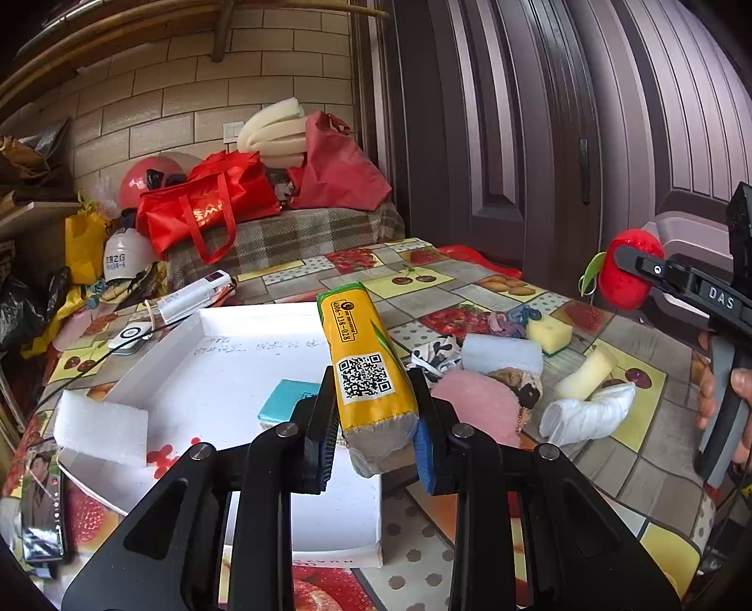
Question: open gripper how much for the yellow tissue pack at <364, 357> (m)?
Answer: Somewhere near 0.024 meters.

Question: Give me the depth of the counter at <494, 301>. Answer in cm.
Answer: The camera is 42.7 centimeters from the counter at <494, 301>.

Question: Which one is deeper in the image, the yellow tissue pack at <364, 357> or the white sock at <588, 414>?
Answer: the white sock

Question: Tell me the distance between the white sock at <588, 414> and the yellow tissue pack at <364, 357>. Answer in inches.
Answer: About 7.1 inches, straight-line.

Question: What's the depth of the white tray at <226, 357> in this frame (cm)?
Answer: 31.4 centimeters.

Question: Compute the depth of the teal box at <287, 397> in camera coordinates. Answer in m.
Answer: 0.210 meters or so.

